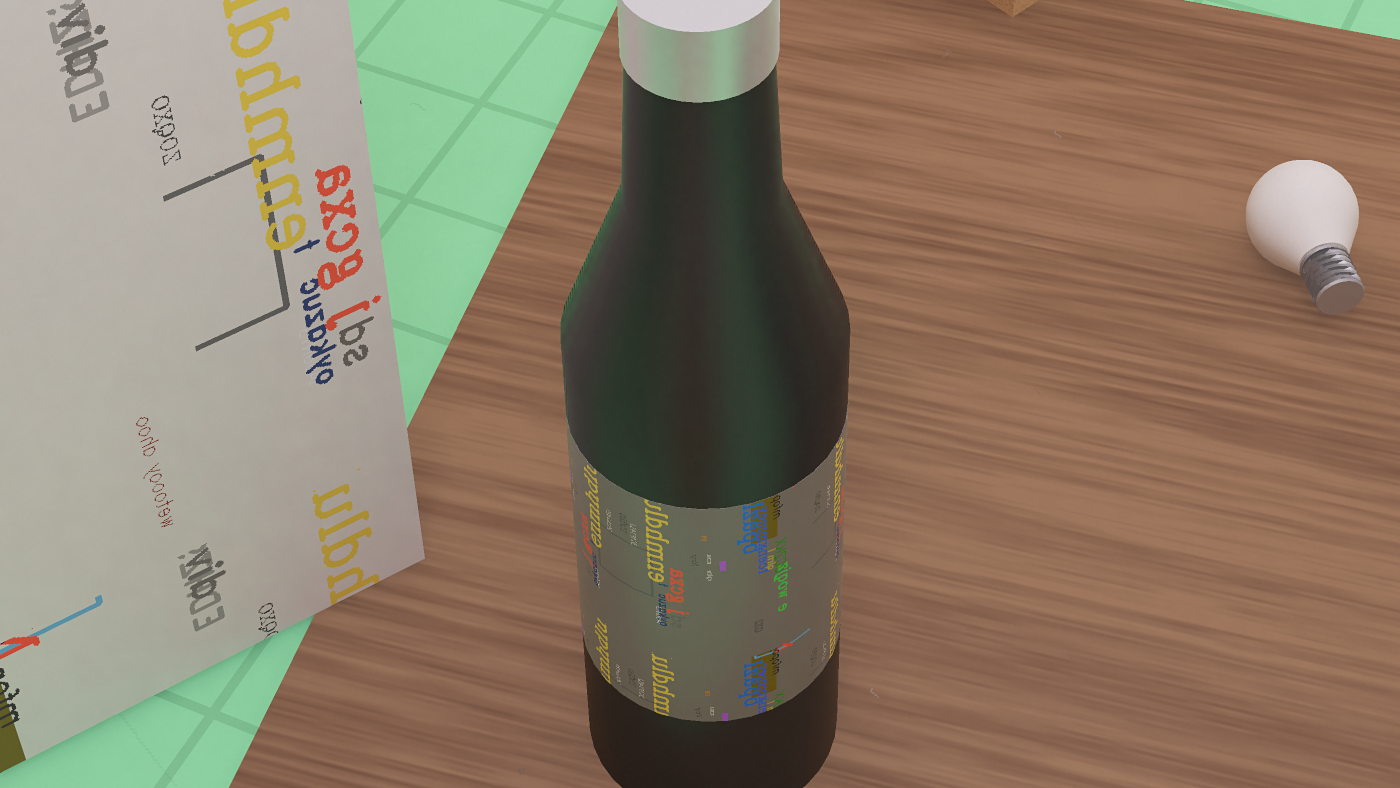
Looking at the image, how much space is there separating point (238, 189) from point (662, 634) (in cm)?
13.2

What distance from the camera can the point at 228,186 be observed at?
24.01 inches

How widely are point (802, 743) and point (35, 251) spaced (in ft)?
0.69

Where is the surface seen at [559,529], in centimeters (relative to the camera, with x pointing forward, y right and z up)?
(73.9, -3.6, -3.5)

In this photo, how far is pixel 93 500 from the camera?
2.127 ft

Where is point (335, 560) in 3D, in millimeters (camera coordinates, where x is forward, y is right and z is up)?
(712, -90, -41)

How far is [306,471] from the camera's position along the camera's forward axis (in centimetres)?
68.4

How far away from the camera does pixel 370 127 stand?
844 mm

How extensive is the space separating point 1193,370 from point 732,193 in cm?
25.9

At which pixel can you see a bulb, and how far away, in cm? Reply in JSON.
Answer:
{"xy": [1308, 229], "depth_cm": 77.4}

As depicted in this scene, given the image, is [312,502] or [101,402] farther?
[312,502]

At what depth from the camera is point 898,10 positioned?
87.2 centimetres

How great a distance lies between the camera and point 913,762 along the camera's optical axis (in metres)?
0.69

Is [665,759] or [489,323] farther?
[489,323]

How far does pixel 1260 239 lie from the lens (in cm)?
78.4

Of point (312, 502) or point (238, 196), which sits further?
point (312, 502)

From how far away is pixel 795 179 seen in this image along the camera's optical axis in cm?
82.4

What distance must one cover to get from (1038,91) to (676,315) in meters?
0.31
